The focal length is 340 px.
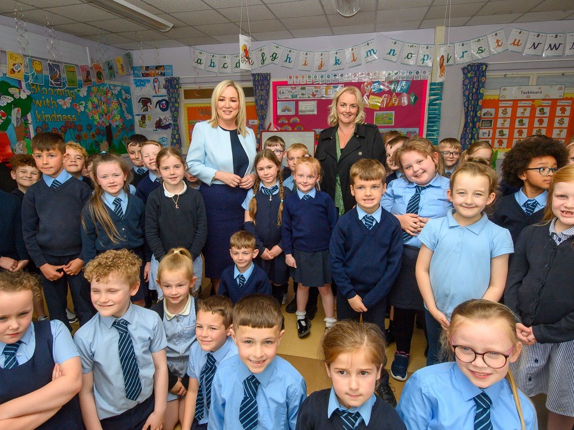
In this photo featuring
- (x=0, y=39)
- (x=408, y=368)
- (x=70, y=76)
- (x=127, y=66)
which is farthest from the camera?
(x=127, y=66)

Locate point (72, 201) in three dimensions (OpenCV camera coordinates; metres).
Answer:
(-1.37, -0.09, 2.17)

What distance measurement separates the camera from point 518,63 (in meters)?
5.16

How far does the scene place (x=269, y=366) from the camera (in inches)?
48.5

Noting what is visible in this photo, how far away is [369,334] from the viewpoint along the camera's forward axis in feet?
3.51

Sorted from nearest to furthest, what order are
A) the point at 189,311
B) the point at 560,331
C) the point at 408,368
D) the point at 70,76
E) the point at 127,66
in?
the point at 560,331 < the point at 189,311 < the point at 408,368 < the point at 70,76 < the point at 127,66

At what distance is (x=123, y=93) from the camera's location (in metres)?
6.22

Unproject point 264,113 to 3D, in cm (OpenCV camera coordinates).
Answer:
(-41, -181, 607)

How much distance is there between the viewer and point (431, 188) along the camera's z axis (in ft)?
6.25

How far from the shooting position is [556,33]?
16.4ft

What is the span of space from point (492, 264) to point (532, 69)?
512 cm

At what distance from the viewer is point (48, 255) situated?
2193mm

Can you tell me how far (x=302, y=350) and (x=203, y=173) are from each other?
1.37m

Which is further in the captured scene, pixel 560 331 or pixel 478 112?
pixel 478 112

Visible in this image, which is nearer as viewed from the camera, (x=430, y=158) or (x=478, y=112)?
(x=430, y=158)

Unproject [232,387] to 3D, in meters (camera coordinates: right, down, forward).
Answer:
(-0.20, 0.64, 1.27)

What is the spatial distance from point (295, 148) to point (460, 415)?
2034mm

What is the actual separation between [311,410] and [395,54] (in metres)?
5.66

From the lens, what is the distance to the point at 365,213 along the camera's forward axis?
6.12 feet

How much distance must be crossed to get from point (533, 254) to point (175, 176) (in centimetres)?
195

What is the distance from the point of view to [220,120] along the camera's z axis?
2.35 metres

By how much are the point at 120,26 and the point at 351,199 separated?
447 centimetres

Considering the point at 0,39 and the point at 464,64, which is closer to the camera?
the point at 0,39
